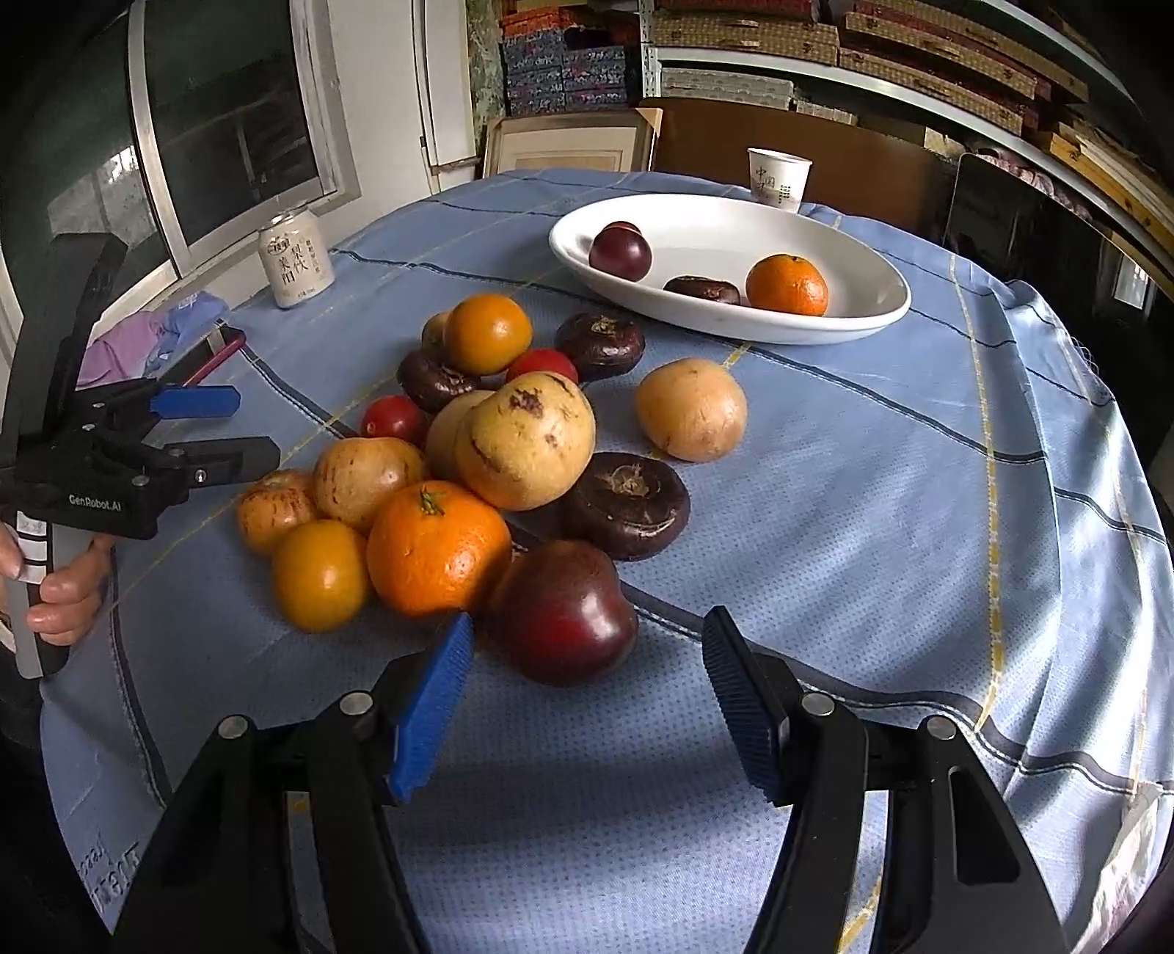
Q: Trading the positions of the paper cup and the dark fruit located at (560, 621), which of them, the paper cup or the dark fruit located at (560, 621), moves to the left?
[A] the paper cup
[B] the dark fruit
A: A
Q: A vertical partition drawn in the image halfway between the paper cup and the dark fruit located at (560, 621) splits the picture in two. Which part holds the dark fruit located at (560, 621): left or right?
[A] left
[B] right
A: A
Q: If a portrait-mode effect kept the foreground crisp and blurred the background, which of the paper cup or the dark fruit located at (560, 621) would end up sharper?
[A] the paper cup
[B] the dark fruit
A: B
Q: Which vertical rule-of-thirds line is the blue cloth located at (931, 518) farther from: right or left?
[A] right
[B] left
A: B
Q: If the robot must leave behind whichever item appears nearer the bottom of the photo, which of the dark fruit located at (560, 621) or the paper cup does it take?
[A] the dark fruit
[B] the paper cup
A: B
